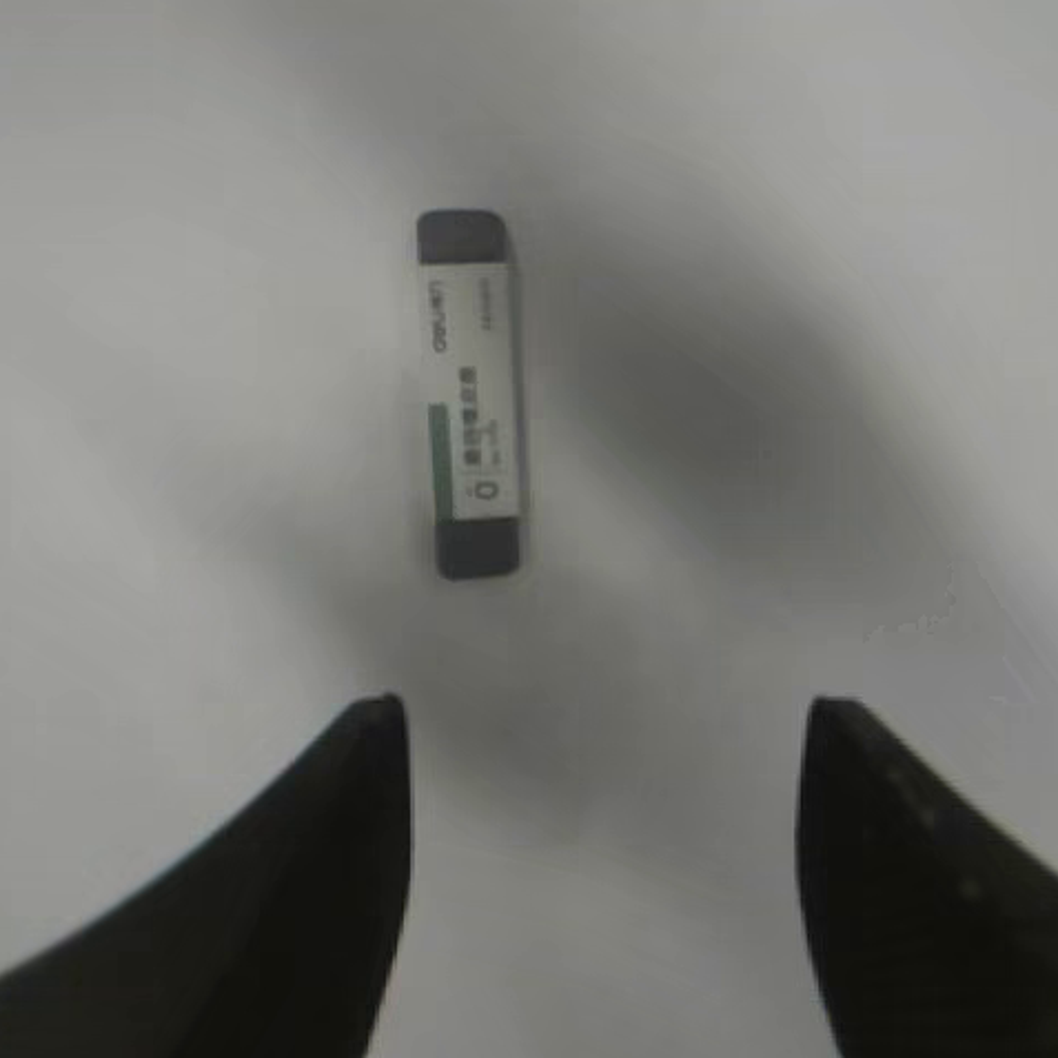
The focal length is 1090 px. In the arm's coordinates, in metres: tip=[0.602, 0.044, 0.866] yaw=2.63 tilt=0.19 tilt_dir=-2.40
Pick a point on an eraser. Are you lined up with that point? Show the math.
Eraser: pixel (466, 391)
Where the gripper would land: (575, 579)
Error right in the image: about -0.020 m
Error up in the image: about 0.036 m
Image right, in the arm's axes = (cos(yaw), sin(yaw)) = (cos(2.63), sin(2.63)) = (-0.872, 0.490)
Image up, in the arm's axes = (-sin(yaw), cos(yaw)) = (-0.490, -0.872)
Move = error right * image right + error up * image up = -0.020 * (-0.872, 0.490) + 0.036 * (-0.490, -0.872) = (0.000, -0.041) m
Target = tip + move = (0.602, 0.044) + (0.000, -0.041) = (0.602, 0.003) m
Length of the move = sqrt(0.000^2 + (-0.041)^2) = 0.041 m
Lined up (within 0.02 m)? 0.041 >= 0.02, so no
